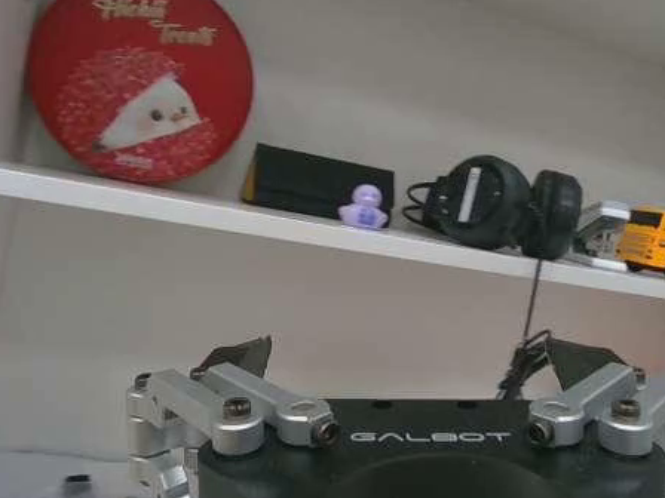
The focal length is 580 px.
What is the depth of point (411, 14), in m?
0.77
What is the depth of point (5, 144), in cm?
54.5
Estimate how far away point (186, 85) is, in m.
0.61
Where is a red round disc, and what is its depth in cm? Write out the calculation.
Location: (140, 74)
Endpoints: (27, 76), (251, 76)
Size in the image = 251 - 27 = 224 px
Actual size ≈ 21.4 cm
Depth = focal length × actual size / size in the image = 580 × 21.4 / 224 = 55.4 cm
